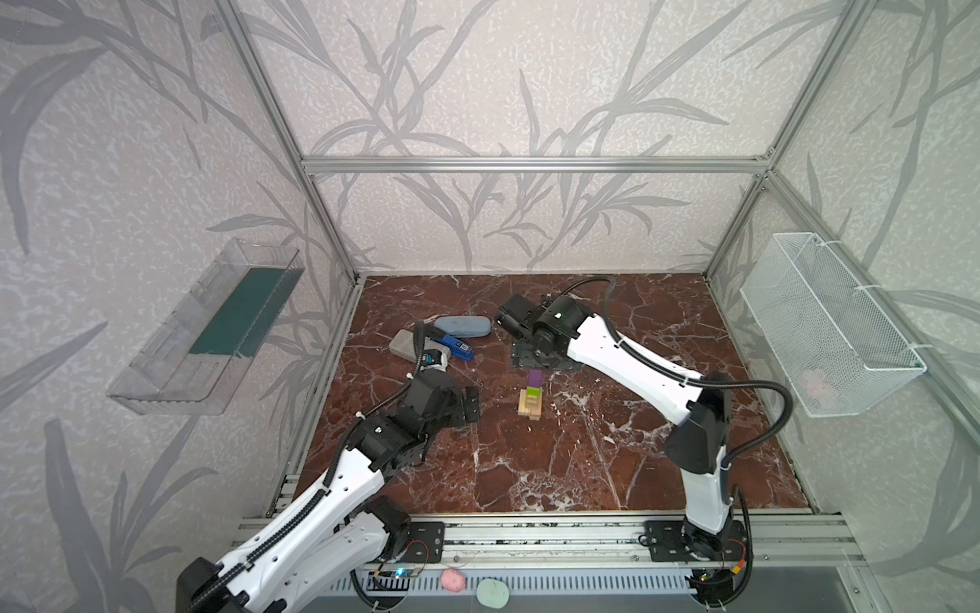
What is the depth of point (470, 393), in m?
0.711
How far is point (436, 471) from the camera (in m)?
0.846
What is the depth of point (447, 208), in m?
1.097
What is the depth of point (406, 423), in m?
0.577
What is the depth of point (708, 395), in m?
0.531
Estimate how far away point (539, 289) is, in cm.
120.7
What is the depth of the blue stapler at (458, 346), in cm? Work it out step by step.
True size ≈ 10.3 cm
Endpoints: (444, 332), (471, 359)
Apparent size = √((471 − 444)² + (359 − 332)²) = 38 px
Focal length ≈ 380 px
Distance from the camera = focal length × true size ÷ apparent size = 380 × 10.3 ÷ 38 = 103.0 cm
